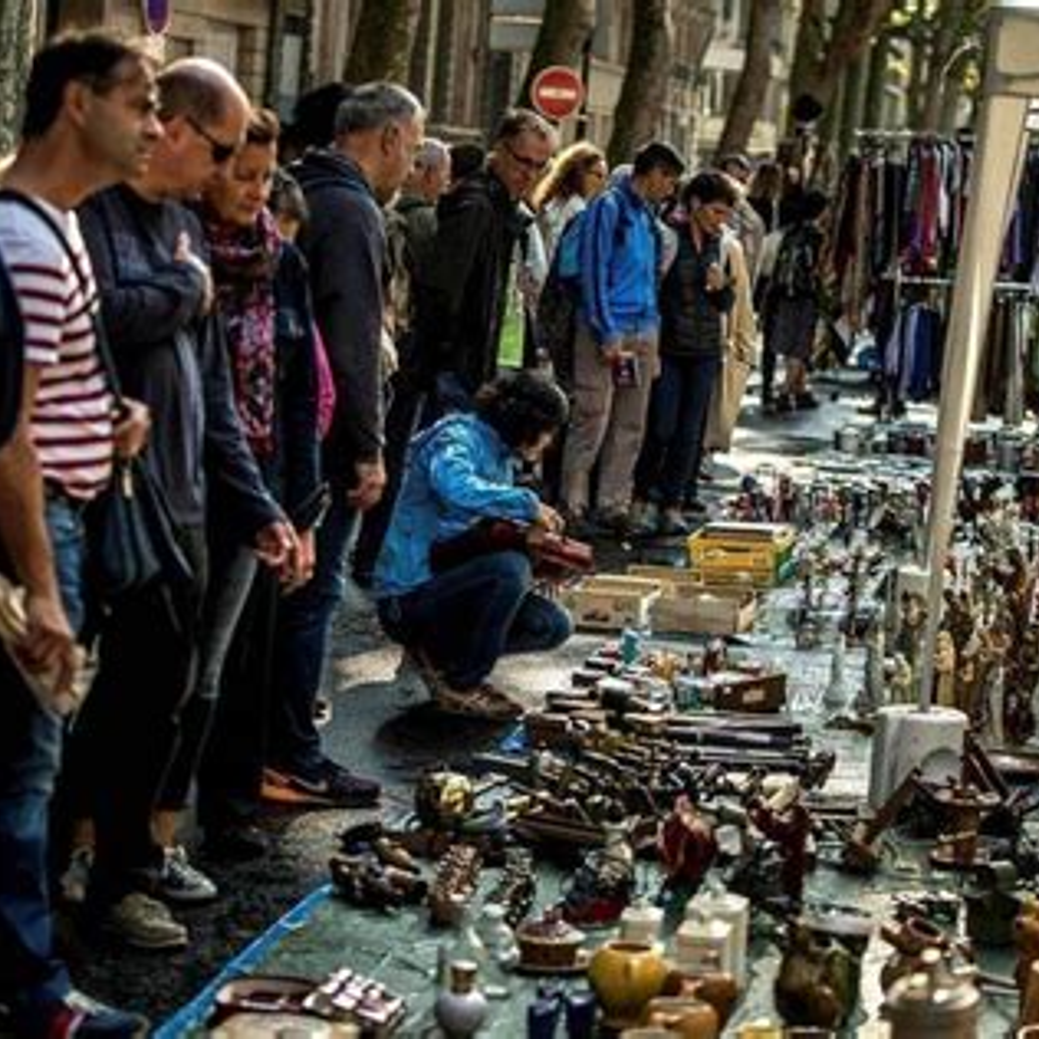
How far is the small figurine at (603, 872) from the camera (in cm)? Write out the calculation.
Edge pixels: (624, 831), (581, 926)
True size ~ 25.9 cm
Size in the image = sqrt((624 - 581)**2 + (926 - 831)**2) = 104 px
Focal length ~ 3440 px
Distance = focal length * true size / size in the image = 3440 * 25.9 / 104 = 856.7 cm
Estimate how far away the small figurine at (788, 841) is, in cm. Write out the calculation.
Edge pixels: (759, 797), (801, 903)
True size ~ 29.8 cm
Size in the image = sqrt((801 - 759)**2 + (903 - 797)**2) = 114 px
Distance = focal length * true size / size in the image = 3440 * 29.8 / 114 = 899.2 cm
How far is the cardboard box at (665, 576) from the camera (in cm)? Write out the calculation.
Edge pixels: (628, 573), (701, 578)
True size ~ 31.7 cm
Size in the image = sqrt((701 - 628)**2 + (578 - 573)**2) = 73 px
Distance = focal length * true size / size in the image = 3440 * 31.7 / 73 = 1493.8 cm
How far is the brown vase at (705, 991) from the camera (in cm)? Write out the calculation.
Edge pixels: (670, 970), (736, 1007)
True size ~ 16.0 cm
Size in the image = sqrt((736 - 670)**2 + (1007 - 970)**2) = 76 px
Distance = focal length * true size / size in the image = 3440 * 16.0 / 76 = 724.2 cm
